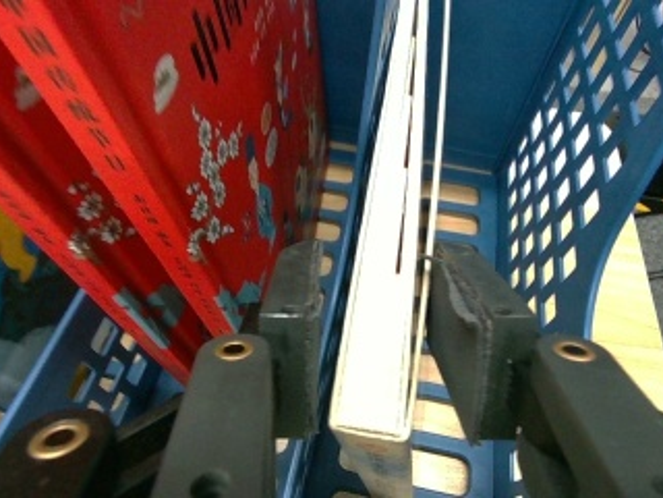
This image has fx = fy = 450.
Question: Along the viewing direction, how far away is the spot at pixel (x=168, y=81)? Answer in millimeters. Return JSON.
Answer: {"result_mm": 90}

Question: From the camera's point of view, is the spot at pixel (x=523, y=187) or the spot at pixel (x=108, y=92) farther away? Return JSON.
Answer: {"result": "spot at pixel (x=523, y=187)"}

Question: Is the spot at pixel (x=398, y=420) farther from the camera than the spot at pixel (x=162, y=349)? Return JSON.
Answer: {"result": false}

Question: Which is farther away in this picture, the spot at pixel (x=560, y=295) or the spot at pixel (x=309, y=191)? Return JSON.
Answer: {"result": "spot at pixel (x=309, y=191)"}

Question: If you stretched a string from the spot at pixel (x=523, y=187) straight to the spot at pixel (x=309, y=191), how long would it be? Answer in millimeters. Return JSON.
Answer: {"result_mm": 114}

